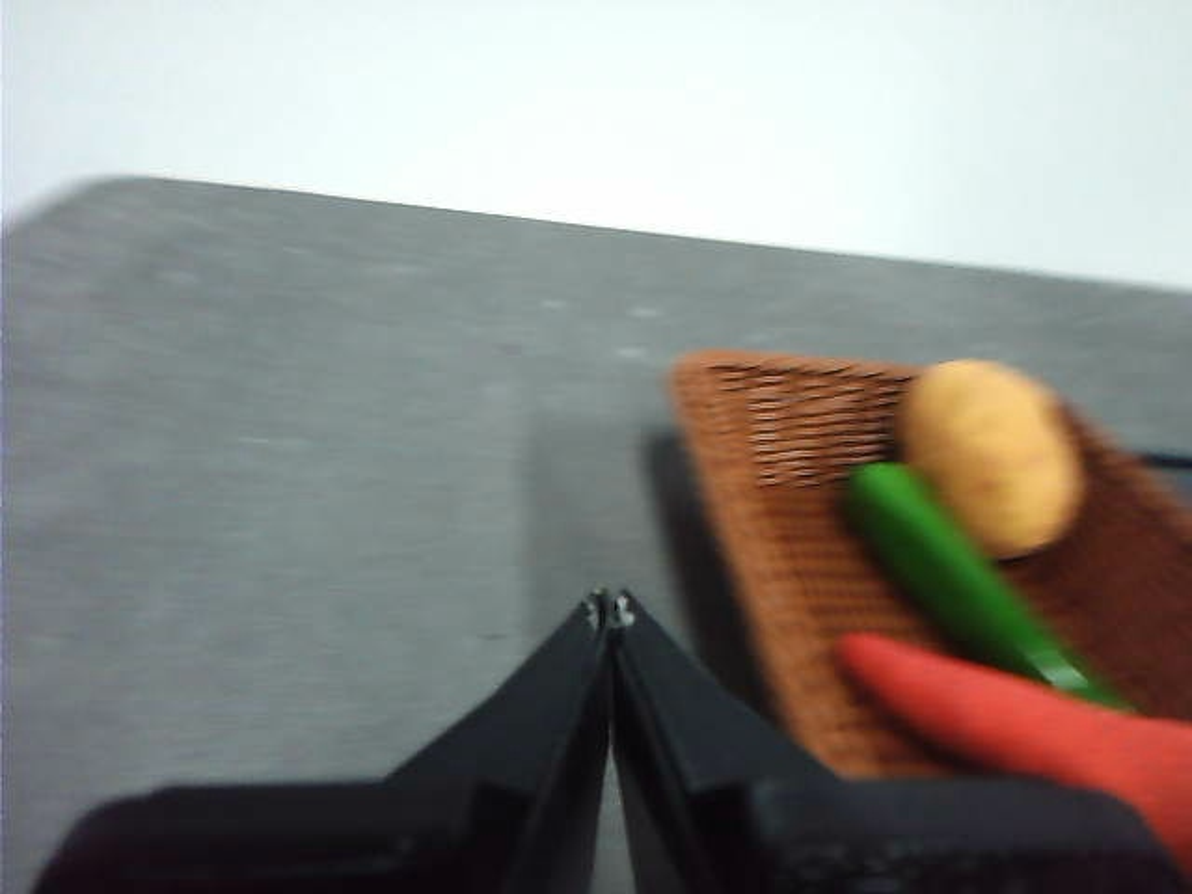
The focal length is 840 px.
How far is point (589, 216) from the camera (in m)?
0.75
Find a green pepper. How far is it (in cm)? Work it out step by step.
Position in the image: (928, 557)
Endpoints: (944, 634), (1003, 579)
Apparent size = √((1003 − 944)² + (634 − 579)²) = 81 px
Real size ≈ 3.0 cm
Depth = focal length × real size ÷ apparent size = 840 × 3.0 ÷ 81 = 31.1 cm
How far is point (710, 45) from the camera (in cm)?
69.1
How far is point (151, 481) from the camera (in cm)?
35.0
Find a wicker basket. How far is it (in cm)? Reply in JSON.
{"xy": [775, 423], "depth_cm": 40.2}
